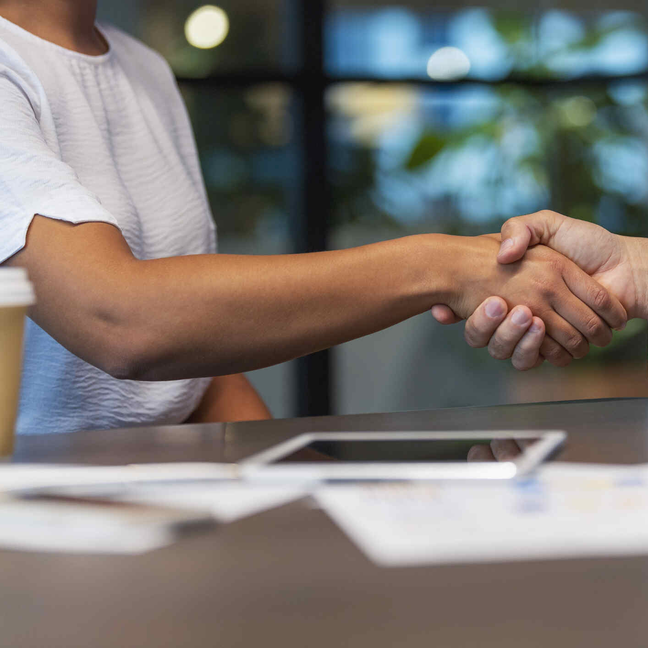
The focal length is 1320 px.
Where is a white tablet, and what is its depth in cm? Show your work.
Pixel: (405, 457)
Edges: (239, 465), (563, 442)
Span in pixels = sqrt((563 - 239)^2 + (465 - 442)^2) = 325 px
Physical span: about 19.8 cm
Distance from the camera = focal length * physical span / span in pixels = 1320 * 19.8 / 325 = 80.4 cm
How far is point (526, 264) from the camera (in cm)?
122.8
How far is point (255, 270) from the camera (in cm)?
103.3
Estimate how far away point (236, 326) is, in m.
1.03
